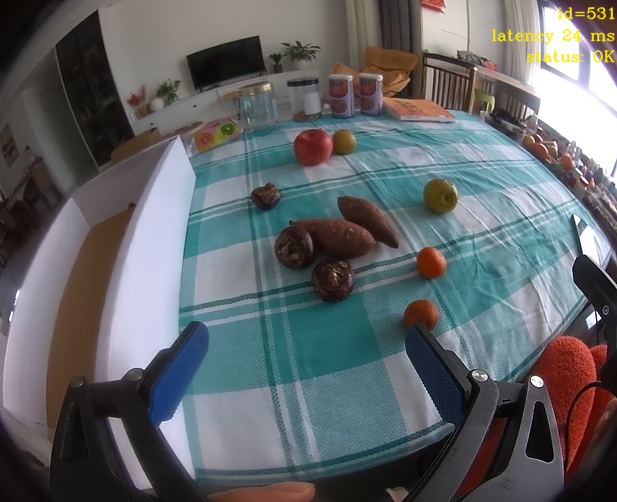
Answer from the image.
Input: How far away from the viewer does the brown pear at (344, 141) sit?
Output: 39.3 centimeters or so.
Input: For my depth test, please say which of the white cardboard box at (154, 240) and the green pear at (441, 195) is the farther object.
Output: the green pear
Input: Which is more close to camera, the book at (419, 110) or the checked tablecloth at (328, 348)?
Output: The checked tablecloth is in front.
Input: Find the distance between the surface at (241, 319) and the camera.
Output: The depth is 22.6 centimeters.
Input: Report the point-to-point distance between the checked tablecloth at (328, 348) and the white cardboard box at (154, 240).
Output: About 20.8 centimeters apart.
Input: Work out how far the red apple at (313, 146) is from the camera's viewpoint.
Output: About 36.3 centimeters from the camera.
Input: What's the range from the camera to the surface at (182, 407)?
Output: 16.8 centimeters or so.
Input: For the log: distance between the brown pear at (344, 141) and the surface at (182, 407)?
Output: My estimate is 45.4 centimeters.
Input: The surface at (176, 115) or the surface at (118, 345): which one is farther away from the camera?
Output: Farther: the surface at (176, 115)
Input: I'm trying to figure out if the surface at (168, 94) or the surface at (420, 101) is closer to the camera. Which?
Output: The surface at (420, 101) is in front.
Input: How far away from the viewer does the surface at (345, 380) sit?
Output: About 17.9 centimeters from the camera.
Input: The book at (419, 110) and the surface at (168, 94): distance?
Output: roughly 286.6 centimeters
